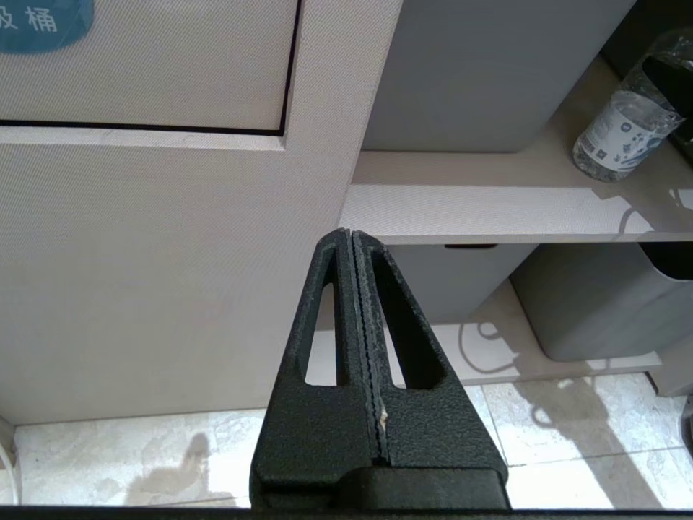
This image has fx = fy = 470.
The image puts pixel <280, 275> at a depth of 41.5 centimeters.
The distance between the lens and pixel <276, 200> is 33.8 centimeters.
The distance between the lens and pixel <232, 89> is 27.0 centimeters.
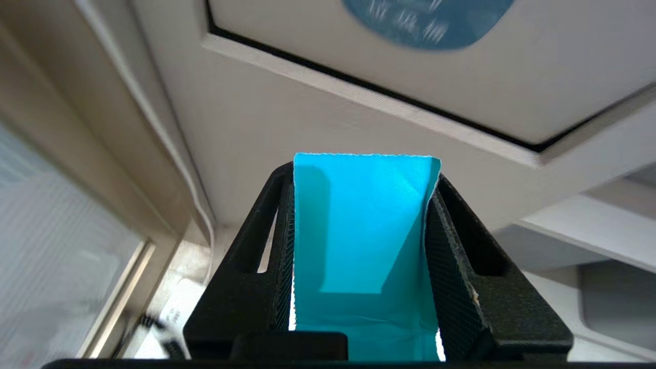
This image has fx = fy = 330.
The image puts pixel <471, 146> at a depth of 26.5 centimeters.
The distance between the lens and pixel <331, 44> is 21.9 centimeters.
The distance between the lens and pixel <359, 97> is 24.7 centimeters.
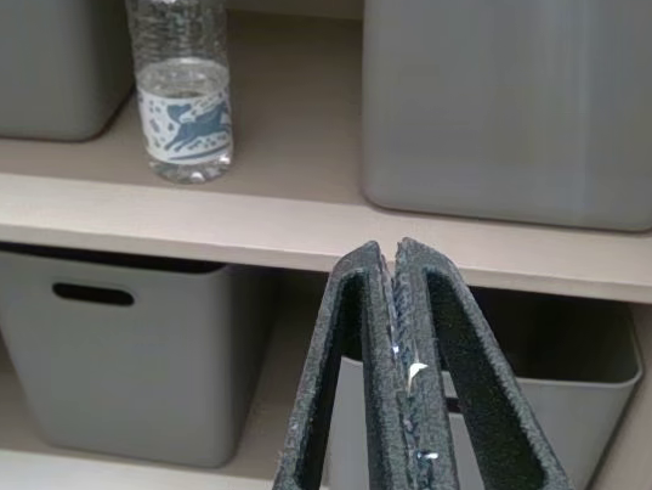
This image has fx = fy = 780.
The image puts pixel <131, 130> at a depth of 66.8 centimeters.
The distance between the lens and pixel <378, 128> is 54.7 centimeters.
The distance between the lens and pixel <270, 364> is 98.1 centimeters.
